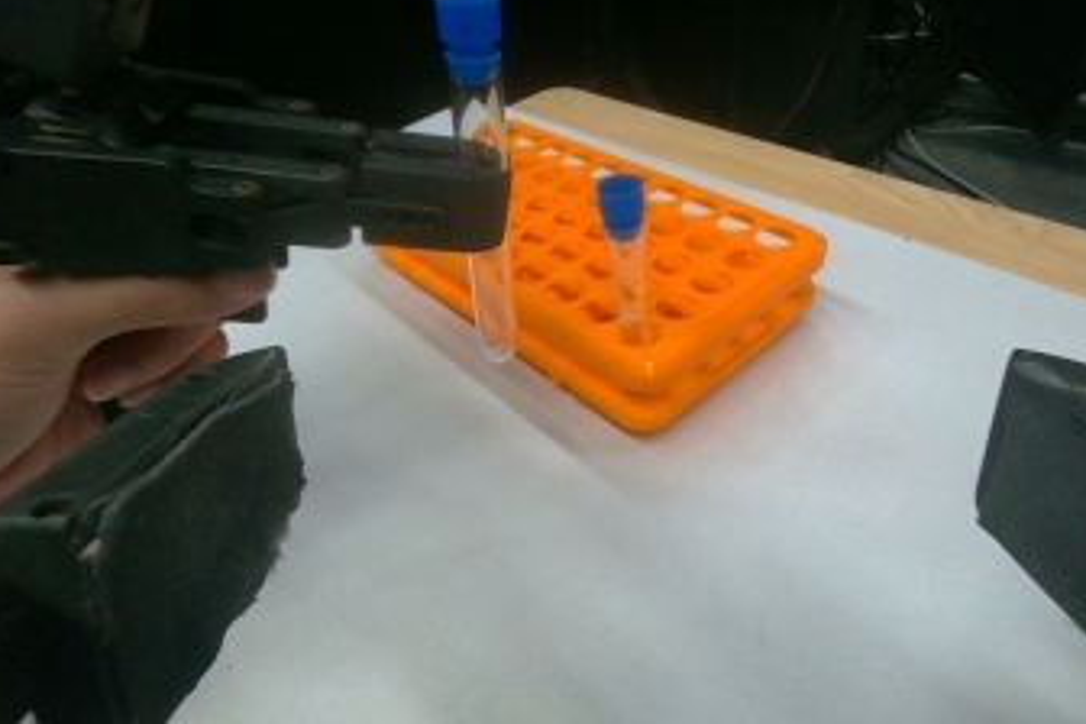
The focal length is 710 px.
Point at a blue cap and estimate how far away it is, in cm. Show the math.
Position in the image: (467, 4)
Endpoints: (441, 35), (499, 35)
Apparent span = 499 - 441 = 58 px
True span: about 1.4 cm
Depth = focal length * true span / apparent span = 710 * 1.4 / 58 = 17.1 cm
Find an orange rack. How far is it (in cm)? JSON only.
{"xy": [735, 260], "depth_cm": 31.6}
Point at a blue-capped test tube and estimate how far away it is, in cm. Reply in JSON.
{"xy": [618, 185], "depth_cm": 23.4}
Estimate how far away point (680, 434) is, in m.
0.30
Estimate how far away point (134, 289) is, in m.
0.17
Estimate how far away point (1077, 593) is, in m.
0.07
